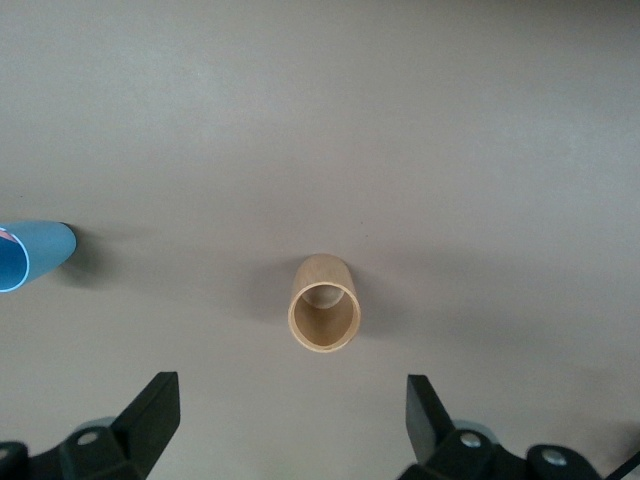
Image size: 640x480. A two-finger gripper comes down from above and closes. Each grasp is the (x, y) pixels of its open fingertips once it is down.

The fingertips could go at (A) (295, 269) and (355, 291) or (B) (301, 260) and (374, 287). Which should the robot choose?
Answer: A

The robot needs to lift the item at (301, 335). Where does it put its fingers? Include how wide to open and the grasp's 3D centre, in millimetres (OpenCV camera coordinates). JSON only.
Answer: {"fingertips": [[293, 279], [357, 281]], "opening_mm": 90, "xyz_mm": [4, 55, 543]}

